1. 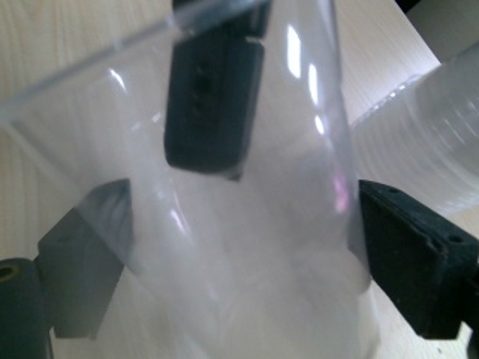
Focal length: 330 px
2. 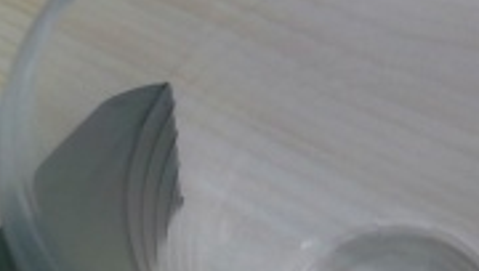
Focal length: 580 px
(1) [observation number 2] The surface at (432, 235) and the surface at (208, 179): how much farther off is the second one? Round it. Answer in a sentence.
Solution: The camera's distance to the surface at (208, 179) is greater than its distance to the surface at (432, 235) by 4 centimetres.
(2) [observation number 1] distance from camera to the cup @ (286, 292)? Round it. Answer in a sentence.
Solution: The z-distance from the camera to the cup @ (286, 292) is 19 centimetres.
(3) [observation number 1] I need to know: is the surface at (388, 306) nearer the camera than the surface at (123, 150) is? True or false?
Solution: False
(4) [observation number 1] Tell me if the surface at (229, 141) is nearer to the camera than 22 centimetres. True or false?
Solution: True
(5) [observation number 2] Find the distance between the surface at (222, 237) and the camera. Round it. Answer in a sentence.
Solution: The depth at the surface at (222, 237) is 14 centimetres.
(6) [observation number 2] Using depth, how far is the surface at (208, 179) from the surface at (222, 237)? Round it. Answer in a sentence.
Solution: From the surface at (208, 179) to the surface at (222, 237) it is 2 centimetres.
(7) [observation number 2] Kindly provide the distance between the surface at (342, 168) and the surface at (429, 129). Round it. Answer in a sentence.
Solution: The Euclidean distance from the surface at (342, 168) to the surface at (429, 129) measures 3 centimetres.
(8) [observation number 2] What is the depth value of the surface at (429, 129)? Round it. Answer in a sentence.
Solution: From the lens, the surface at (429, 129) is about 15 centimetres away.
